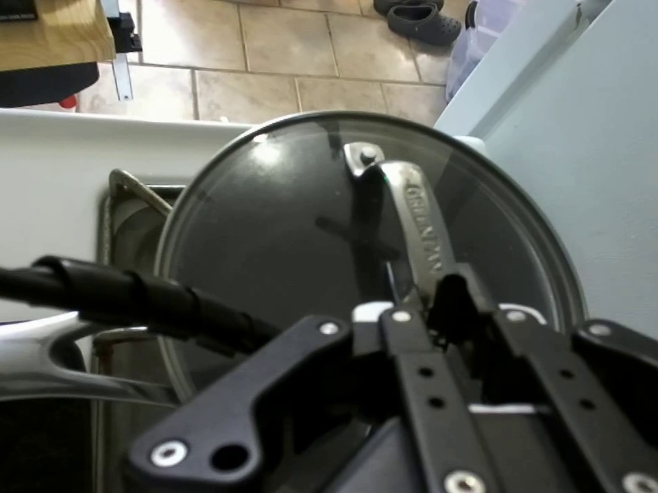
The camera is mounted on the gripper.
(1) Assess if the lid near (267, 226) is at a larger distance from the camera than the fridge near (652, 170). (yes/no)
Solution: No
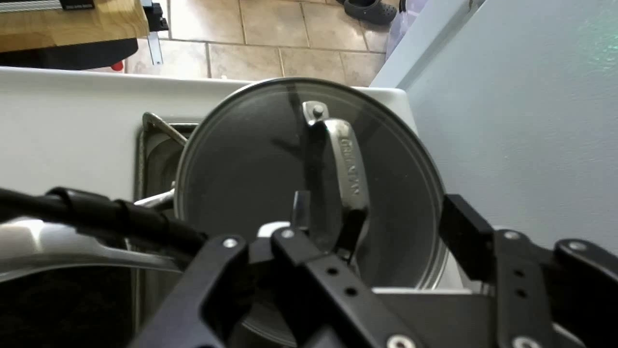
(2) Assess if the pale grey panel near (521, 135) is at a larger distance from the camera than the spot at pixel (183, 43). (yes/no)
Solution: No
